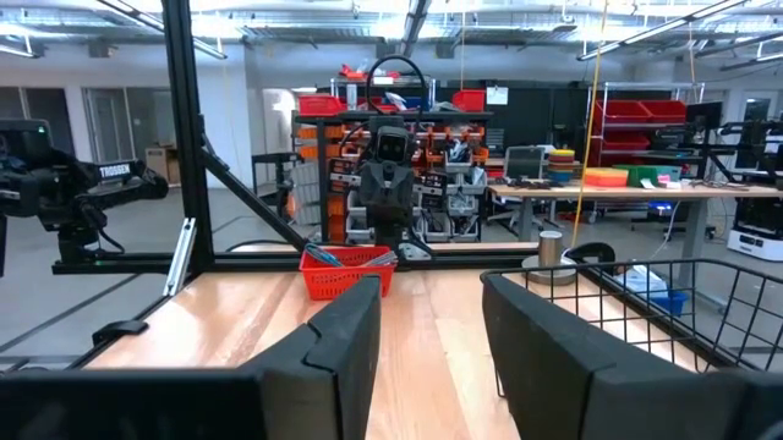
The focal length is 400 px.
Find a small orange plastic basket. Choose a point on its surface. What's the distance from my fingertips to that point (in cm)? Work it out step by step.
Where the fingertips would meet: pixel (433, 290), depth ~ 10.9 cm
Small orange plastic basket: pixel (330, 280), depth ~ 61.3 cm
Forward = object depth - fingertip depth = 61.3 - 10.9 = 50.4 cm
Right of the fingertips ~ -10.9 cm
Down from the fingertips ~ 7.1 cm
Straight-line distance = sqrt(forward**2 + right**2 + down**2) = sqrt(50.4**2 + (-10.9)**2 + 7.1**2) = 52.1 cm
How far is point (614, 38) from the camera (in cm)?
502.0
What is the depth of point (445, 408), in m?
0.383
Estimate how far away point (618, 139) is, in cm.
467.9
